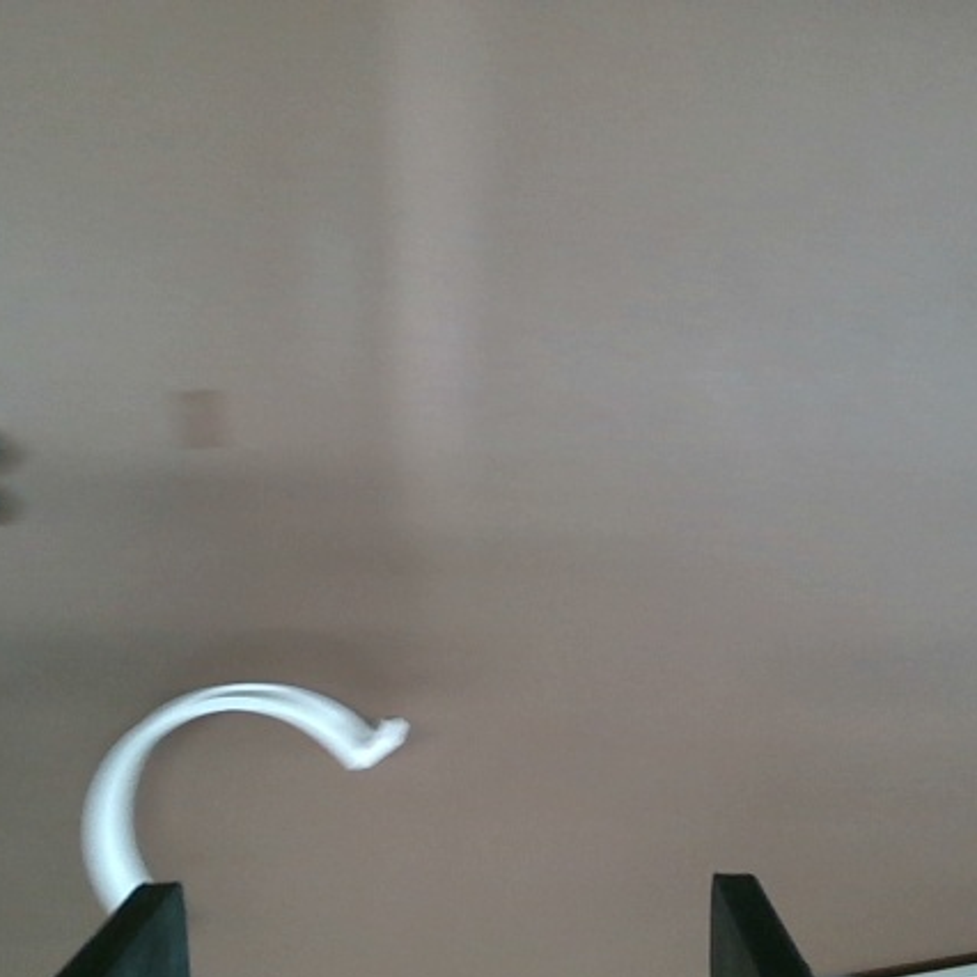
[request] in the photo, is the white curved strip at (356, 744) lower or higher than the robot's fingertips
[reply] The white curved strip at (356, 744) is higher in the photo.
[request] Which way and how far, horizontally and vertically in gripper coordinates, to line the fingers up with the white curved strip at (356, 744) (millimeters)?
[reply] It's 72 mm left and 64 mm down in the gripper's frame.
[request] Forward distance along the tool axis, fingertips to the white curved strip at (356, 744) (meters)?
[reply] 0.310 m ahead.
